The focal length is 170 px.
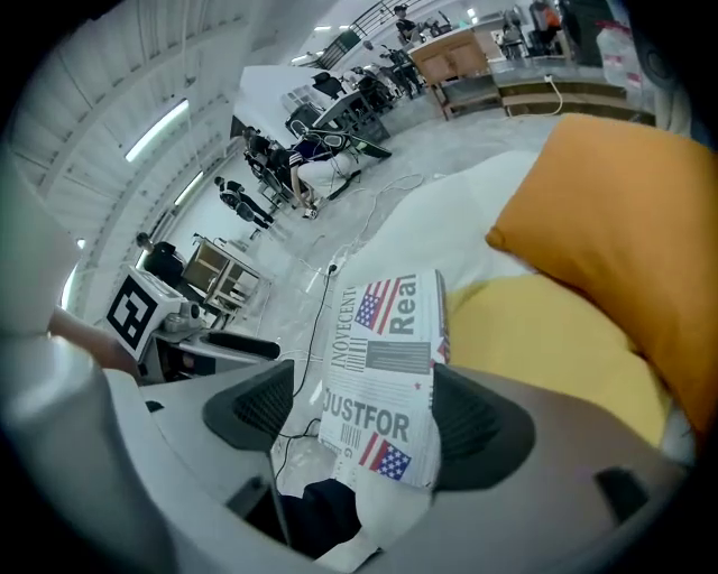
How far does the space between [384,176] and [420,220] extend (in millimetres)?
1073

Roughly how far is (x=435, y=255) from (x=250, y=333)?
141.2 cm

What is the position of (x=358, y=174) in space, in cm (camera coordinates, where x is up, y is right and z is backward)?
(115.9, 1.7, -156.4)

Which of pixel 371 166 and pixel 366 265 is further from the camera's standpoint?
pixel 371 166

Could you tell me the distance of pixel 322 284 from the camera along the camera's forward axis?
0.881m

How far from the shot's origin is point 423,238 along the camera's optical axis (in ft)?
1.017

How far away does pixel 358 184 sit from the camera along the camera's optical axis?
1.380 m

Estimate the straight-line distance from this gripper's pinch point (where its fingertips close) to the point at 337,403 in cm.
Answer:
14.8

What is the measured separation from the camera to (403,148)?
4.165ft

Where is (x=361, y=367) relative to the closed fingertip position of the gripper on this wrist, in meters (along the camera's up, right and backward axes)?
(-0.053, 0.014, -0.103)

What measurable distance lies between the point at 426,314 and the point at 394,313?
0.141 ft

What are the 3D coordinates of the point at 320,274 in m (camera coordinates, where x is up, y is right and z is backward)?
(0.070, -0.208, -0.948)

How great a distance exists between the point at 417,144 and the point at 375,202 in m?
0.819

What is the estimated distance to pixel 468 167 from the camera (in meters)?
0.642

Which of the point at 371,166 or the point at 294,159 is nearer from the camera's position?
the point at 294,159

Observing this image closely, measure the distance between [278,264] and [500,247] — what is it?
1.706 metres

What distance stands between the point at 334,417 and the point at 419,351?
148mm

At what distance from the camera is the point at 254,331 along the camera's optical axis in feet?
3.868

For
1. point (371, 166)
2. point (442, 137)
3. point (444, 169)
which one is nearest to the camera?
point (444, 169)

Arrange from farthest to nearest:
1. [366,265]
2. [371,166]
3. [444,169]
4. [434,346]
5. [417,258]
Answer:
[371,166] > [444,169] > [366,265] > [417,258] > [434,346]

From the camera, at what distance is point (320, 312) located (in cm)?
76.4

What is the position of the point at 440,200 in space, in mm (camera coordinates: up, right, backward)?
(185, 179, -318)

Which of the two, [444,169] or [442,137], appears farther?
[442,137]

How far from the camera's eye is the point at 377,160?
1459mm

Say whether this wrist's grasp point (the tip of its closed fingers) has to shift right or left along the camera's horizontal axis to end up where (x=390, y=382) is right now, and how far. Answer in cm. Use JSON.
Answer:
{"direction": "right", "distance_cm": 4.6}

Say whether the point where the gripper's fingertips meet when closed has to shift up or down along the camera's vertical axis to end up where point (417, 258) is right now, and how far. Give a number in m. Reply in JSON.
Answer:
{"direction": "up", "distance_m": 0.105}

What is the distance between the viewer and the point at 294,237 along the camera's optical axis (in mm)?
1738
